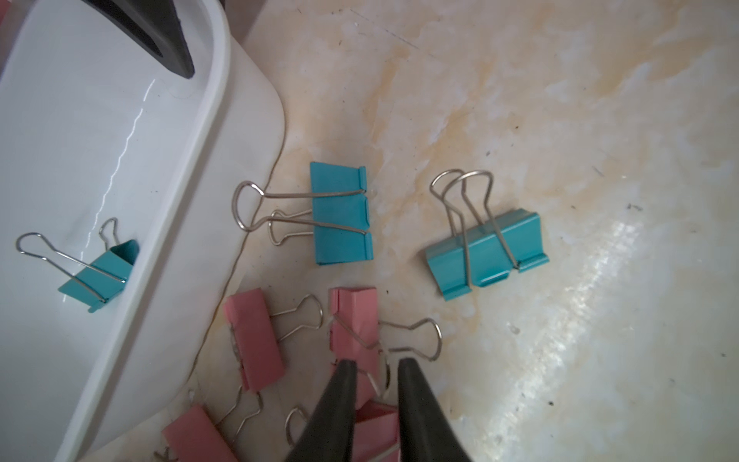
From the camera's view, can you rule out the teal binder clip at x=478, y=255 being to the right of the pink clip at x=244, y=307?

no

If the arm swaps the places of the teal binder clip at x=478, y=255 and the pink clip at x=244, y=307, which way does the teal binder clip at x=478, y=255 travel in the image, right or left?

left

